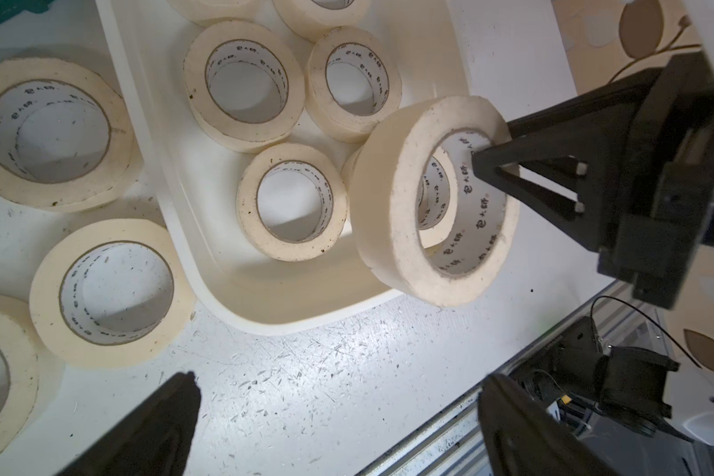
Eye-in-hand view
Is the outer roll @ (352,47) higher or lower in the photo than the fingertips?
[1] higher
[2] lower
1
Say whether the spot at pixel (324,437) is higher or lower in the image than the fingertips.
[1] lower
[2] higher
1
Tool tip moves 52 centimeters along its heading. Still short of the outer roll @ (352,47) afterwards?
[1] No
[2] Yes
1
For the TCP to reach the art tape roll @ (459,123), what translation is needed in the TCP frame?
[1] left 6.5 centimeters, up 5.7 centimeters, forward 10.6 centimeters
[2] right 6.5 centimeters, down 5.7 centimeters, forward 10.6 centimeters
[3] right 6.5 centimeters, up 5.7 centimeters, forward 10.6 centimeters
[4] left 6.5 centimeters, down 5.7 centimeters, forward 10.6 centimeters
3
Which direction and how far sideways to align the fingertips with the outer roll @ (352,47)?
Right 1.4 centimeters.
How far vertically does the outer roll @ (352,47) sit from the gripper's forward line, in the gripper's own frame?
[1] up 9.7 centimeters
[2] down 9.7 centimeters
1
